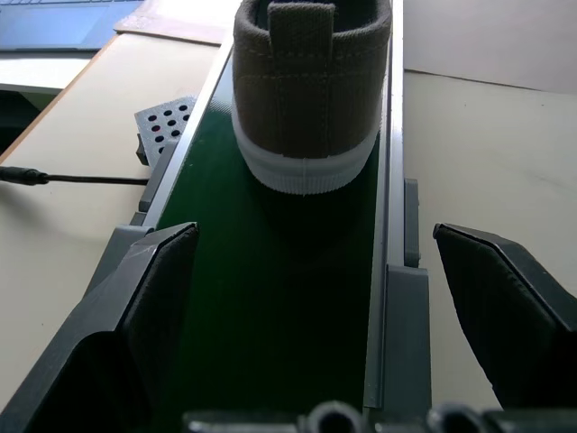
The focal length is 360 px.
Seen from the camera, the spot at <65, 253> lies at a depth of 0.19 m.
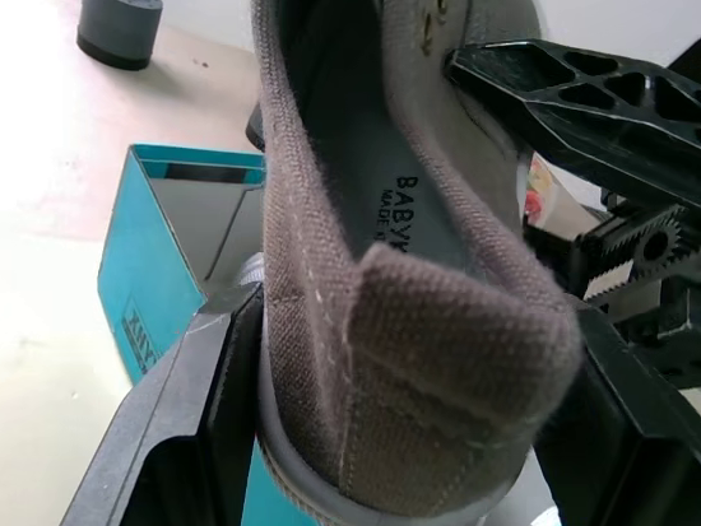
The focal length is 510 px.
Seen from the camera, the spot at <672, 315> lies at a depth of 0.11 m.
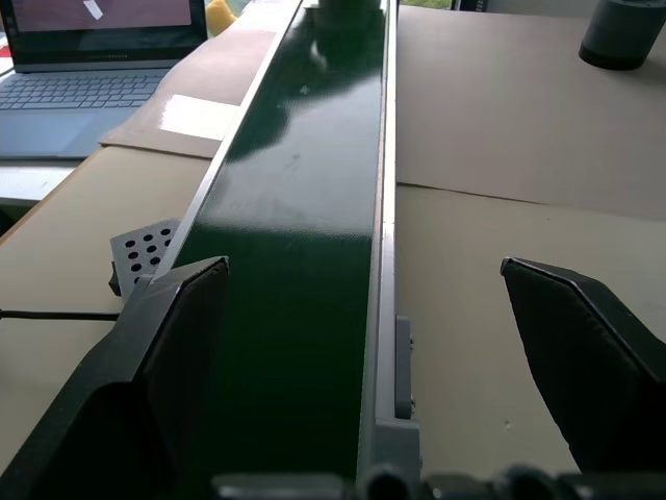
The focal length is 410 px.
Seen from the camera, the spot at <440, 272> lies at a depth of 0.24 m.
